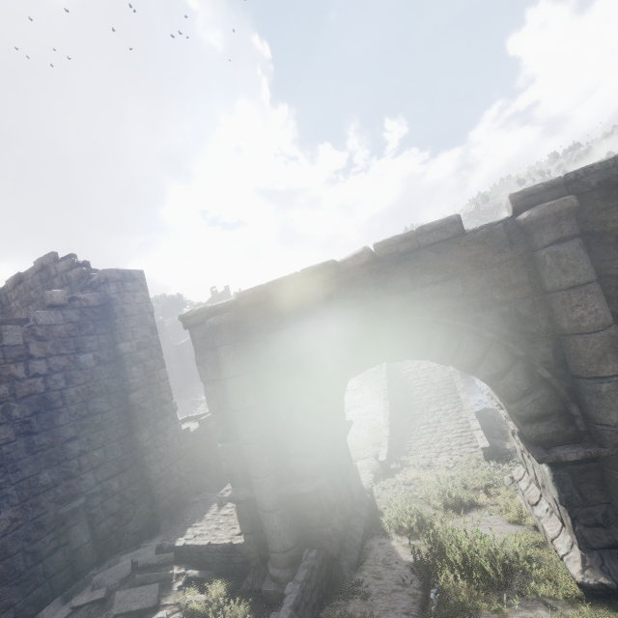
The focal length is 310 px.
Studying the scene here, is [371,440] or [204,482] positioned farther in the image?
[371,440]

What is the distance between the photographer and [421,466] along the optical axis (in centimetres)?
1189

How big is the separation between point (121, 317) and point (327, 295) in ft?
22.2

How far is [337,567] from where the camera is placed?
5621mm

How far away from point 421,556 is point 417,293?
4572mm

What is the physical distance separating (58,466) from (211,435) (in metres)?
4.61

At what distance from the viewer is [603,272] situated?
431 cm

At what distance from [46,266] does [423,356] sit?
477 inches

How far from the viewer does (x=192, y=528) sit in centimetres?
784

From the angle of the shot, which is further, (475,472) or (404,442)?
(404,442)

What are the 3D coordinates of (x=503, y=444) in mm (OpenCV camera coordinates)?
(7576, 5282, 12031)

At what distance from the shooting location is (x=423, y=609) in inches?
179

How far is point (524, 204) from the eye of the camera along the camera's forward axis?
4555 millimetres

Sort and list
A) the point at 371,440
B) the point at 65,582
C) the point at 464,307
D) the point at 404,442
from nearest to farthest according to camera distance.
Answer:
the point at 464,307 < the point at 65,582 < the point at 404,442 < the point at 371,440

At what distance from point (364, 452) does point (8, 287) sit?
1591 centimetres

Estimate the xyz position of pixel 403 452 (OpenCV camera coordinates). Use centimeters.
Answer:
(413, 629, 1355)

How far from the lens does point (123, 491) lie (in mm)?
8086

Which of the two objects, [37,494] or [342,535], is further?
[37,494]

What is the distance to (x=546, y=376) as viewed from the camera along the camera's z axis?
14.7ft

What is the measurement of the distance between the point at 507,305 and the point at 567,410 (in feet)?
5.67

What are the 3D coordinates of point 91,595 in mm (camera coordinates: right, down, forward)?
(-4088, 5375, 5801)

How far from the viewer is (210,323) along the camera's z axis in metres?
5.87

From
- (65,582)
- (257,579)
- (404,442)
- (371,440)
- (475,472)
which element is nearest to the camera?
(257,579)
